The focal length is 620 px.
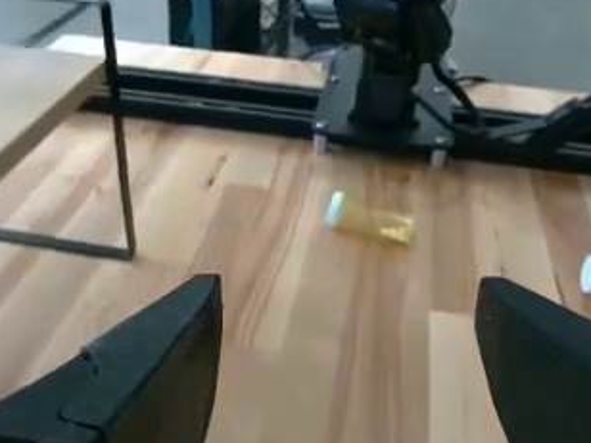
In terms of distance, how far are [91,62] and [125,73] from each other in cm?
30.5

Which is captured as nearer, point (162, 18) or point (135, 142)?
point (135, 142)

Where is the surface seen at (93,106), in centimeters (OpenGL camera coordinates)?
(-19.6, 11.2, -60.0)

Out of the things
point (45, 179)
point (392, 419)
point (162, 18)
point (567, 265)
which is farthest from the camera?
point (162, 18)

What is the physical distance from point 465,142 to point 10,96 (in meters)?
0.382

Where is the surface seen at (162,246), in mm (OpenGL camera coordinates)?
(-94, -17, -442)

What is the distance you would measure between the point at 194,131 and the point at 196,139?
1.7cm

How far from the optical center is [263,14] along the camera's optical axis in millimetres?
2275

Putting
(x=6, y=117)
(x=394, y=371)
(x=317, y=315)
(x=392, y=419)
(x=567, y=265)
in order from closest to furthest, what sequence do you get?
1. (x=6, y=117)
2. (x=392, y=419)
3. (x=394, y=371)
4. (x=317, y=315)
5. (x=567, y=265)

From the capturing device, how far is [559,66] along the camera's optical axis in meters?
2.752

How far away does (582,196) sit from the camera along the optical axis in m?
0.517

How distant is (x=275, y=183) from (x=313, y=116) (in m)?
0.098

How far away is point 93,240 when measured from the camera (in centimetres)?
44.4

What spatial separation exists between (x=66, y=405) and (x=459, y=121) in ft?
1.859

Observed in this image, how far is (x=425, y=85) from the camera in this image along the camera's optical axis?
1.877 feet

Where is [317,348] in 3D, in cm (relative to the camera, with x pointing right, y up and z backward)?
(1.3, -7.5, -37.3)

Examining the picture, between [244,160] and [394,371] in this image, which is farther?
[244,160]

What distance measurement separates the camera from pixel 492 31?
3.107m

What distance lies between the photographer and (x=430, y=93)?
0.570 m

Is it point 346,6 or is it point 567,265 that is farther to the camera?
point 346,6

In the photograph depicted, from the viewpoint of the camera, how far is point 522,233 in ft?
1.552

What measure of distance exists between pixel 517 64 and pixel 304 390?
8.946 ft

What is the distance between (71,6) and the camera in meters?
3.051
